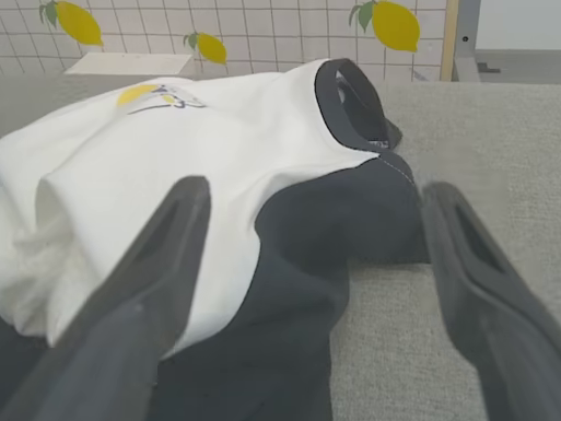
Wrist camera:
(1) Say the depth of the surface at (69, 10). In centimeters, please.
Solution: 92.0 cm
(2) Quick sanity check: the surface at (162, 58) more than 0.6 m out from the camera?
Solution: yes
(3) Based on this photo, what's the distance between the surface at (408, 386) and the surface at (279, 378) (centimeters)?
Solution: 5.1 cm
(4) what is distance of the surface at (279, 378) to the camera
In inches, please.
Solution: 8.5 in
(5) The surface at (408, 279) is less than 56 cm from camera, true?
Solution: yes
